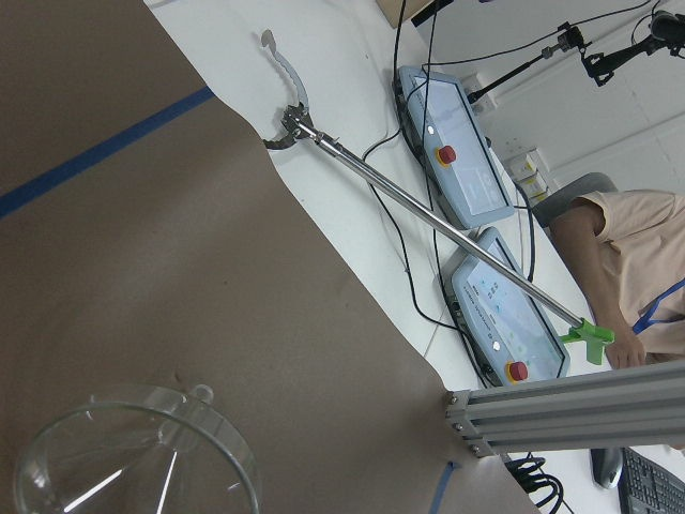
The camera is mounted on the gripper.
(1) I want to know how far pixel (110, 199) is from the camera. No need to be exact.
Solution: The depth is 314mm.
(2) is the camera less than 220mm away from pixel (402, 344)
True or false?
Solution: false
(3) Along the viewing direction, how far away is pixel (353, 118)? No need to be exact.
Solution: Approximately 712mm.
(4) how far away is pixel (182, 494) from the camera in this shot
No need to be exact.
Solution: 288mm, roughly.
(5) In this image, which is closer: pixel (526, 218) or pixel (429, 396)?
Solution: Pixel (429, 396), I think.
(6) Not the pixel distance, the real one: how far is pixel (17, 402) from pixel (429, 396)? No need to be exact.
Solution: My estimate is 333mm.
